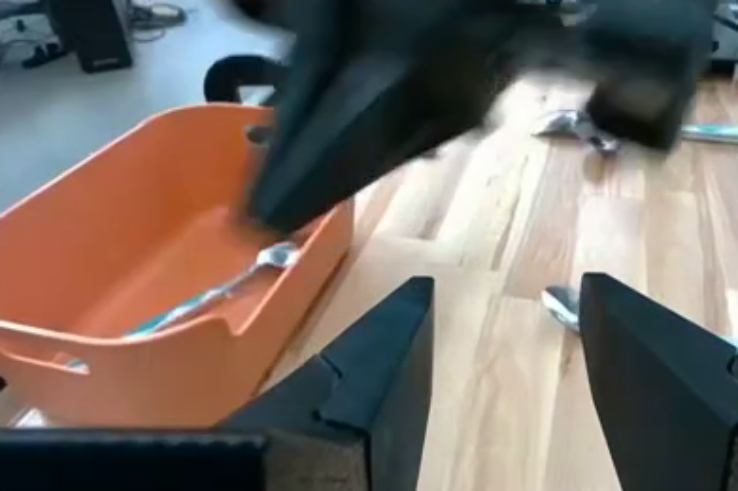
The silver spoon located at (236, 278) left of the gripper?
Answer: yes
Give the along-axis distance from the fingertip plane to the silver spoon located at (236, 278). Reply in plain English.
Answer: Something like 234 mm.
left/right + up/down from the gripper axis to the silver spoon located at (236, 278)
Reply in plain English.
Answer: Shift 145 mm left and 116 mm down.
